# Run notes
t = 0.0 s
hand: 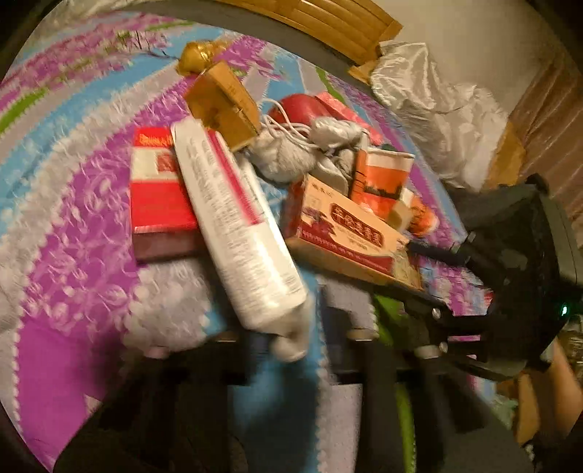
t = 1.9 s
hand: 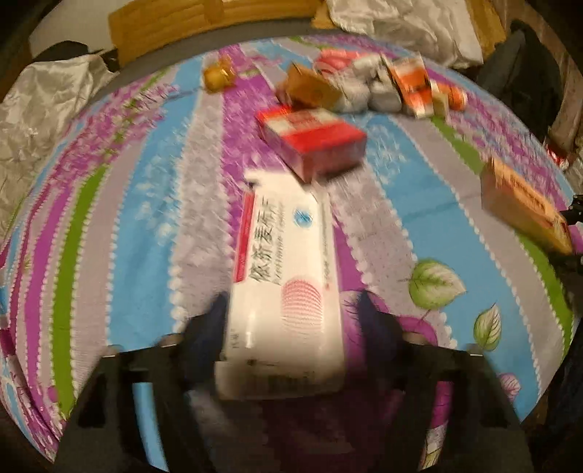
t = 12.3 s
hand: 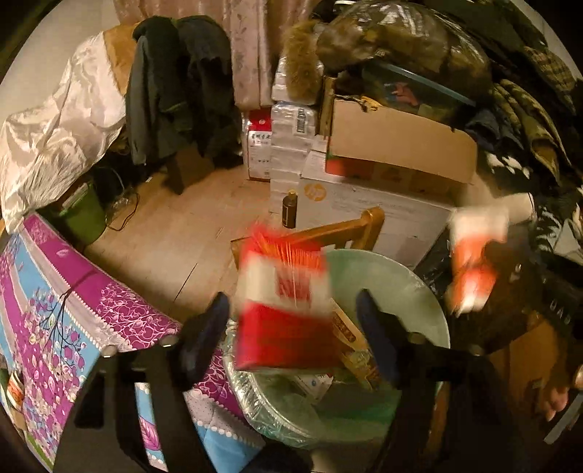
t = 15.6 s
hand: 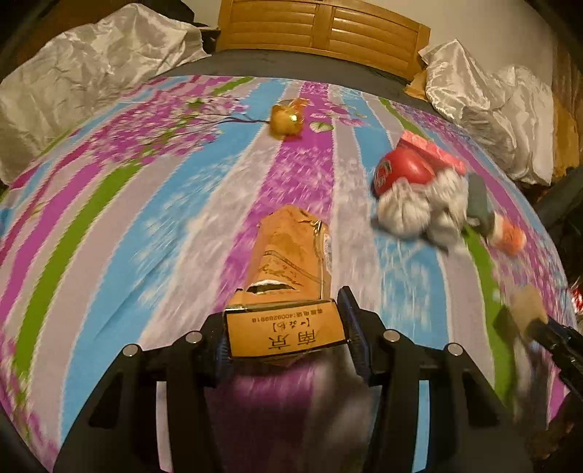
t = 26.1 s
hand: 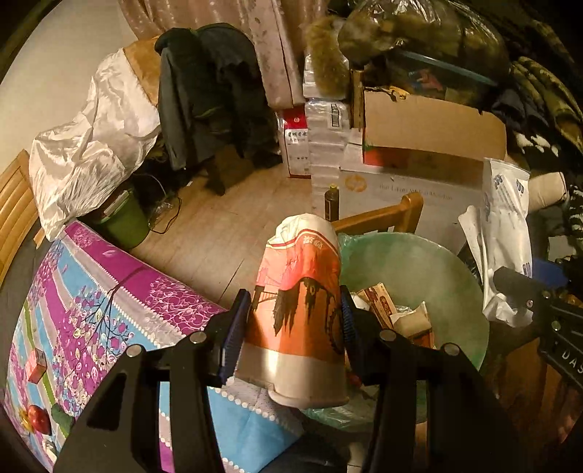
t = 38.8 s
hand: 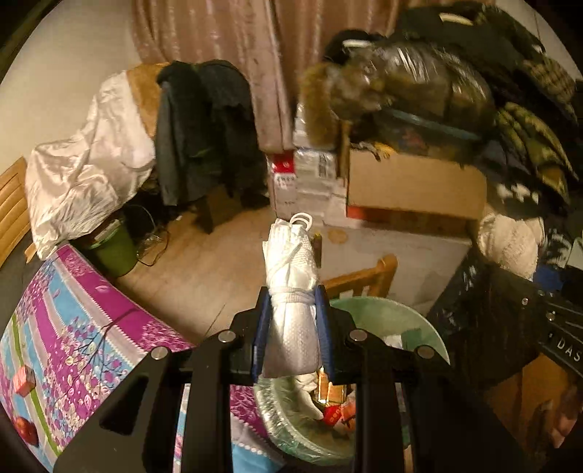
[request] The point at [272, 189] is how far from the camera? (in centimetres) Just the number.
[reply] 129.4
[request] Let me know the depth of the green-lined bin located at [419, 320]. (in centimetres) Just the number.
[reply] 29.2
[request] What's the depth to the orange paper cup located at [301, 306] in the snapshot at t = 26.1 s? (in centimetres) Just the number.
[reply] 7.8
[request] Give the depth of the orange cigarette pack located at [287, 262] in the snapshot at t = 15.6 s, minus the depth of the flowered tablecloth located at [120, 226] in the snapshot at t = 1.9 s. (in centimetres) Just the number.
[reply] -4.1
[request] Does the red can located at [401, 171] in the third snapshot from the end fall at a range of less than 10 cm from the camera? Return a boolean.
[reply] False
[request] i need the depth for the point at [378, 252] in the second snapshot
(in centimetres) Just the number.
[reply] 13.6
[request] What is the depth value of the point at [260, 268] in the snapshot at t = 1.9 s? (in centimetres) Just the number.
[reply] 10.3
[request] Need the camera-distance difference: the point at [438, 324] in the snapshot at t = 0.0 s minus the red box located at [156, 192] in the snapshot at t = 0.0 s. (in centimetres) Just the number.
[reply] 4.0
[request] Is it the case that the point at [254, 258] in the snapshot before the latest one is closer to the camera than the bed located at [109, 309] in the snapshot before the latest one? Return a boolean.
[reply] False
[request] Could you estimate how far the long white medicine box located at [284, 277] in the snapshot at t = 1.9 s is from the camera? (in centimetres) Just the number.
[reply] 10.2
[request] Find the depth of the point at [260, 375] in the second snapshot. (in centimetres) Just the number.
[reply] 7.9
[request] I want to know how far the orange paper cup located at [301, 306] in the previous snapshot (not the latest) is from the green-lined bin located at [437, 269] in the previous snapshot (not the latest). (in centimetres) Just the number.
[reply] 29.2
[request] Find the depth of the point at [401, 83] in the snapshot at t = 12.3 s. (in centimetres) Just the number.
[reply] 36.0
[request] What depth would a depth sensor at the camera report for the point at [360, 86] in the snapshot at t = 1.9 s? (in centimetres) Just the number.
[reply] 19.4
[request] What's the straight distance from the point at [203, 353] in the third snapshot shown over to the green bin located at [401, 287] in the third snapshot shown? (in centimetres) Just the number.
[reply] 29.2
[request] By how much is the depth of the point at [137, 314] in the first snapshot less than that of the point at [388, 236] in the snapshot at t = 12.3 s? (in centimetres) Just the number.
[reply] 60.3
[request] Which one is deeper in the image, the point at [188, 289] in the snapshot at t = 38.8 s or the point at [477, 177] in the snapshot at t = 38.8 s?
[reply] point at [188, 289] in the snapshot at t = 38.8 s
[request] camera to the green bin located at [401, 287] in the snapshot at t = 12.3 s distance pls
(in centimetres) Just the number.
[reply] 29.4
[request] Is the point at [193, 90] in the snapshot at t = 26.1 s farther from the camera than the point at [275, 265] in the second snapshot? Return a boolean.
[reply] True
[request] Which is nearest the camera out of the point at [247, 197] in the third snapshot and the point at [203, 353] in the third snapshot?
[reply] point at [203, 353] in the third snapshot
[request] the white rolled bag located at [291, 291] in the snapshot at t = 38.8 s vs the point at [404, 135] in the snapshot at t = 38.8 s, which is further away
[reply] point at [404, 135] in the snapshot at t = 38.8 s
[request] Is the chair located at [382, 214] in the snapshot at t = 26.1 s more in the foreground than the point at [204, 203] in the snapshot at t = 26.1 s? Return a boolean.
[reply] True
